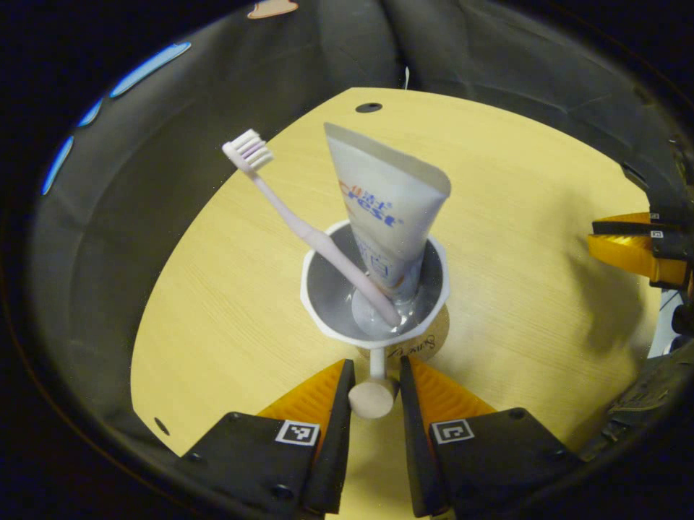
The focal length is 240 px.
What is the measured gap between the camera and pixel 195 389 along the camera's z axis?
0.21 m

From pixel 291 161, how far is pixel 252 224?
119mm

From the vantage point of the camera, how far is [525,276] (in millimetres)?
181

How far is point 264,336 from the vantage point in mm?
216

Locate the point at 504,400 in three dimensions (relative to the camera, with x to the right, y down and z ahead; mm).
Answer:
(143, 151, 139)

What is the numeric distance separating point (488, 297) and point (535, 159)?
242 mm

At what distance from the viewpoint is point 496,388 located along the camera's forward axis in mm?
148

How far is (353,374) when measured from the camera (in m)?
0.12

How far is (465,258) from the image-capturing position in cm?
20.4

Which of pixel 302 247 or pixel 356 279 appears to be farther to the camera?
pixel 302 247

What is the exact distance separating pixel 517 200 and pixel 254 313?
331 millimetres

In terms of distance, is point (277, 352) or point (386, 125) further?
point (386, 125)

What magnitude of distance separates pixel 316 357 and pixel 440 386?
13.1 cm

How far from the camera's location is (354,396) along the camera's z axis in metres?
0.09

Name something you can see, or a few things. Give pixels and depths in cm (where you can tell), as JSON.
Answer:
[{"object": "round coaster", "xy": [421, 339]}, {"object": "wooden desktop", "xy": [210, 303], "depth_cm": 24.9}, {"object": "toothpaste", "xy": [387, 209]}, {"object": "toothbrush", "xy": [311, 231]}, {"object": "cup", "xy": [331, 292]}]

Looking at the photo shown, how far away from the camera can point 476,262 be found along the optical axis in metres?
0.20

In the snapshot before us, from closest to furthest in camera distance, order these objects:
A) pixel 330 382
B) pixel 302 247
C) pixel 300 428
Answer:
pixel 300 428
pixel 330 382
pixel 302 247

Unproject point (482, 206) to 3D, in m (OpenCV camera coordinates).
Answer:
(0.148, -0.068, 0.217)
